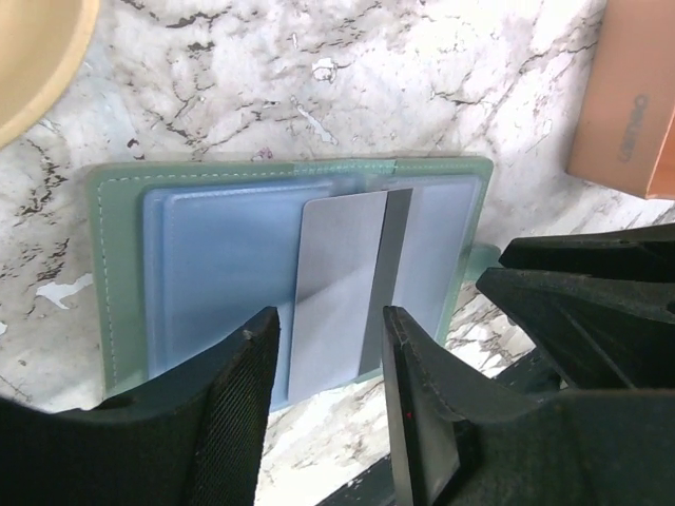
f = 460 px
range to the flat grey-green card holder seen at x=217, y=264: 145mm
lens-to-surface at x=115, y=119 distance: 118mm
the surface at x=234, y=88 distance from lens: 131mm
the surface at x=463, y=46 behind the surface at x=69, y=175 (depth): 53mm
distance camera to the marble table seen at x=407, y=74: 161mm
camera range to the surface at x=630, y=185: 218mm
